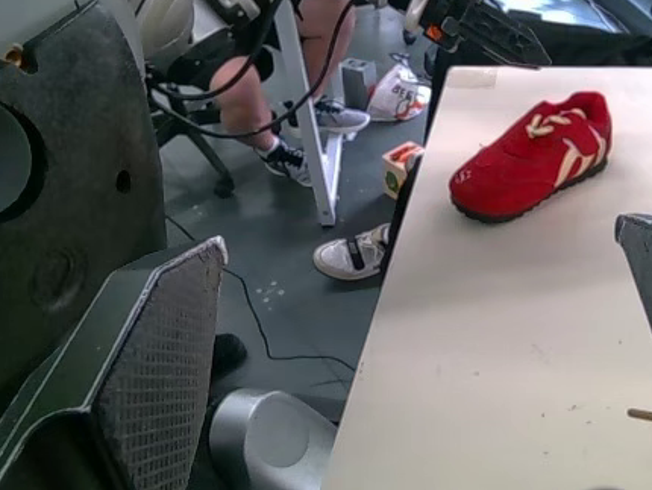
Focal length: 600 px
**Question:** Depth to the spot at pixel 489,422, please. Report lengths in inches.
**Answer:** About 13.9 inches from the camera.

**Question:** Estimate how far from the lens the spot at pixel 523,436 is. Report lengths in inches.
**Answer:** 13.5 inches from the camera.

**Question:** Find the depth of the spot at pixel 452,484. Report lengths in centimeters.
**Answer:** Depth: 32.9 centimeters.

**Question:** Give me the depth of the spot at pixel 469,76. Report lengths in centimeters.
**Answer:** Depth: 69.3 centimeters.

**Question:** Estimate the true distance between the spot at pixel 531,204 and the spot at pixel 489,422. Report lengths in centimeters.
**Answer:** Looks like 20.0 centimeters.

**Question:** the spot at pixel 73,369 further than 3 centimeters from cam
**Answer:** Yes.

